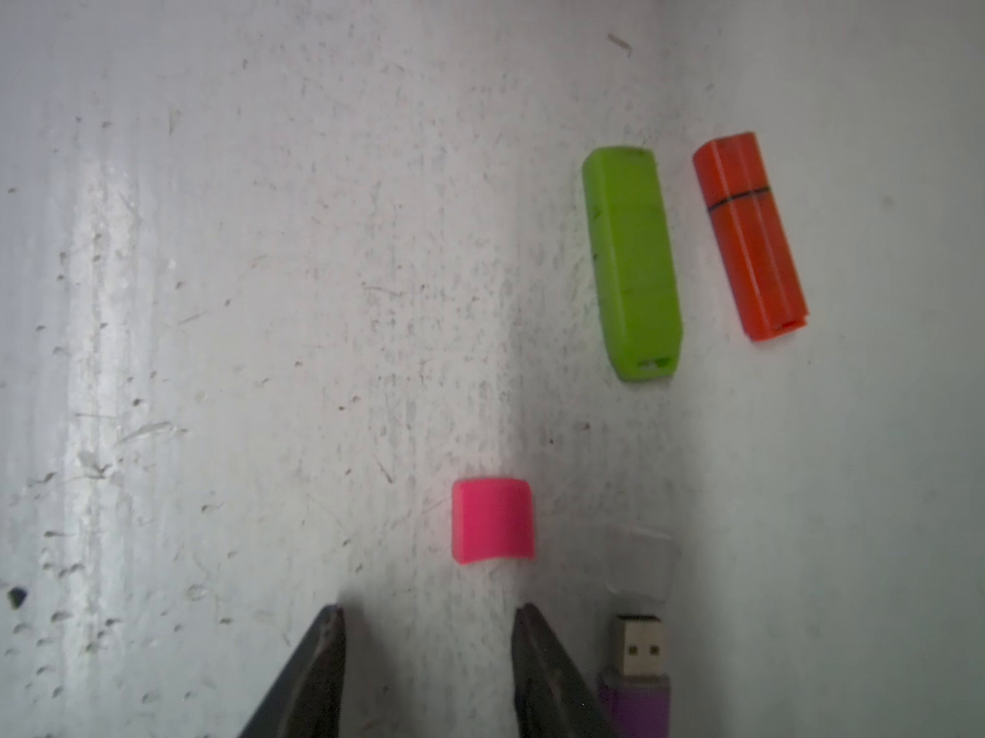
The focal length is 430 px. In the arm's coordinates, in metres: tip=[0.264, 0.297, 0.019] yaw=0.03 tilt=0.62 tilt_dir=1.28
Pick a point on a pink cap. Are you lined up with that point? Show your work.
Pink cap: at (492, 519)
Spot straight below the gripper: (425, 615)
Offset right in the picture ~ 0.015 m
Offset up in the picture ~ 0.022 m
Picture right, in the arm's axes = (cos(yaw), sin(yaw)) = (cos(0.03), sin(0.03)) = (1.000, 0.030)
Picture up, in the arm's axes = (-sin(yaw), cos(yaw)) = (-0.030, 1.000)
Move = offset right * picture right + offset up * picture up = 0.015 * (1.000, 0.030) + 0.022 * (-0.030, 1.000) = (0.014, 0.022) m
Target = tip + move = (0.264, 0.297) + (0.014, 0.022) = (0.278, 0.319) m
Distance to move = sqrt(0.014**2 + 0.022**2) = 0.026 m
Lined up (within 0.02 m)? 0.026 >= 0.02, so no
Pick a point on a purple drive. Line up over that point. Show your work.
Purple drive: at (635, 708)
Spot straight below the gripper: (425, 615)
Offset right in the picture ~ 0.051 m
Offset up in the picture ~ -0.022 m
Picture right, in the arm's axes = (cos(yaw), sin(yaw)) = (cos(0.03), sin(0.03)) = (1.000, 0.030)
Picture up, in the arm's axes = (-sin(yaw), cos(yaw)) = (-0.030, 1.000)
Move = offset right * picture right + offset up * picture up = 0.051 * (1.000, 0.030) + (-0.022) * (-0.030, 1.000) = (0.052, -0.020) m
Target = tip + move = (0.264, 0.297) + (0.052, -0.020) = (0.316, 0.277) m
Distance to move = sqrt(0.052**2 + (-0.020)**2) = 0.056 m
Lined up to begin with (within 0.02 m)? 0.056 >= 0.02, so no
